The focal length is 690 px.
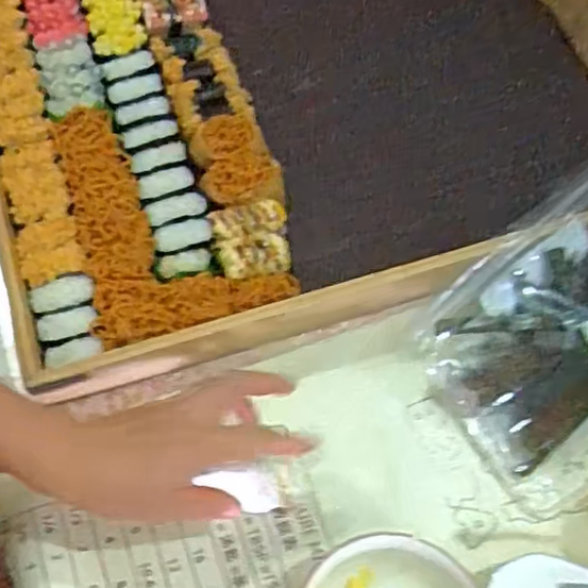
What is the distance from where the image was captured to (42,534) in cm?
47.0

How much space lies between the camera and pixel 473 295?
1.680 ft

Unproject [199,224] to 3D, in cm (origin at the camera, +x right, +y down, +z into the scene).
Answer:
(-7.6, -5.5, 54.0)

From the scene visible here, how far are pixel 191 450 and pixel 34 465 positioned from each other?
0.294 feet

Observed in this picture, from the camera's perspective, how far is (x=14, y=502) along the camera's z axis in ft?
1.55

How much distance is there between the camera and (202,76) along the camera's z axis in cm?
60.0

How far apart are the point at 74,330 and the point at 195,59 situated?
270 millimetres

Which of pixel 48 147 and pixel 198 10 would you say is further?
pixel 198 10

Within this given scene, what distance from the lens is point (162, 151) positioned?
56.5 cm

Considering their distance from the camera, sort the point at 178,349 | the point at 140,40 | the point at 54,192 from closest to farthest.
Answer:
the point at 178,349, the point at 54,192, the point at 140,40

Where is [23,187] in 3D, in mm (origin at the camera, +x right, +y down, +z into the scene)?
(-217, -86, 533)

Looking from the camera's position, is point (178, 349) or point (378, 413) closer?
point (178, 349)

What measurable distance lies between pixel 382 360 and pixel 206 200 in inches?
7.40

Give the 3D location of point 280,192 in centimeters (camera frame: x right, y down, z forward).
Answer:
(-1.3, -8.3, 56.2)

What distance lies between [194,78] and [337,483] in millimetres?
359

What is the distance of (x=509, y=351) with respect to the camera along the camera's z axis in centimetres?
51.9

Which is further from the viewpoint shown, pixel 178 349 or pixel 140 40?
pixel 140 40

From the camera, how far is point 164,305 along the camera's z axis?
49.5cm

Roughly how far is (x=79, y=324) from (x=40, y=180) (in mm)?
130

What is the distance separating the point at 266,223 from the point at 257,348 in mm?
98

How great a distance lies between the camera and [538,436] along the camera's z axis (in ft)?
1.70

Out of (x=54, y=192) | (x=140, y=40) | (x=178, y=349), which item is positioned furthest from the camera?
(x=140, y=40)

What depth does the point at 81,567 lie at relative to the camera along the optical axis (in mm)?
468
